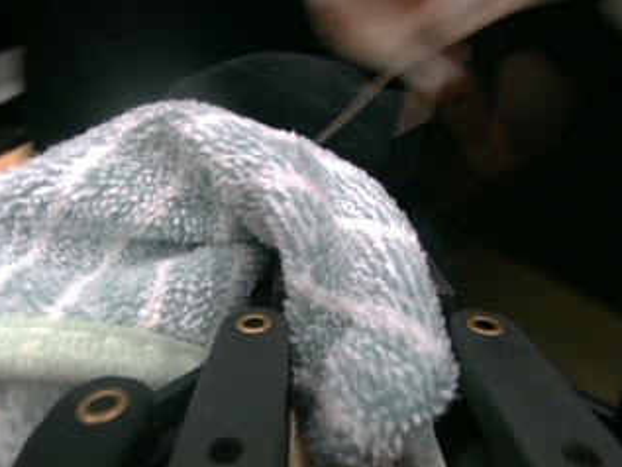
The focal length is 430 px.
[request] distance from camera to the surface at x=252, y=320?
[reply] 2.9 inches
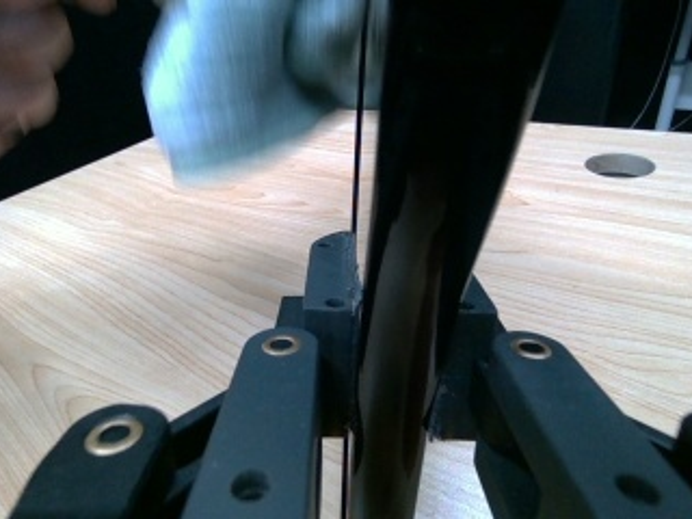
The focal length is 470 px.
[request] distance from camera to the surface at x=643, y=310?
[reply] 9.4 inches
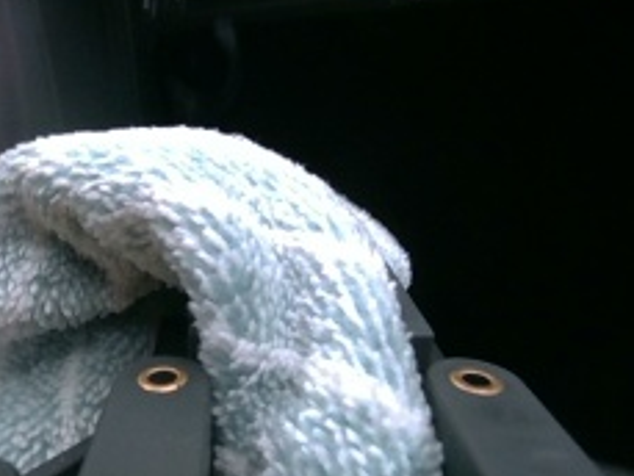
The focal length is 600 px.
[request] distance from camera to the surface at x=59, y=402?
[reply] 3.6 inches
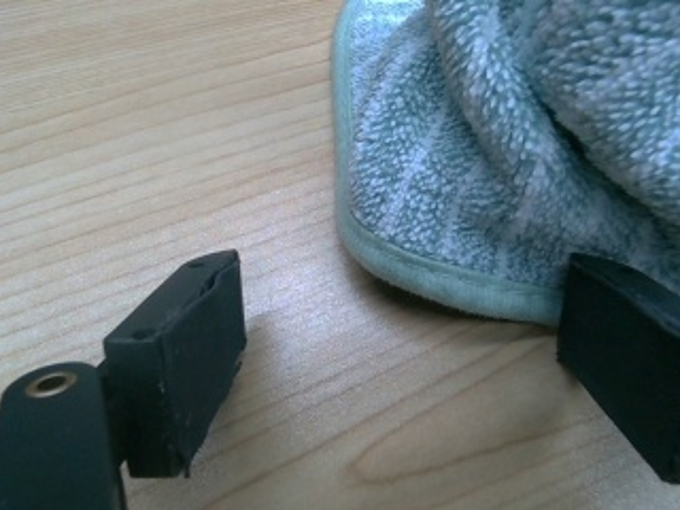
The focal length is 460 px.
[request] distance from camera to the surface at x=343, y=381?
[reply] 3.9 inches
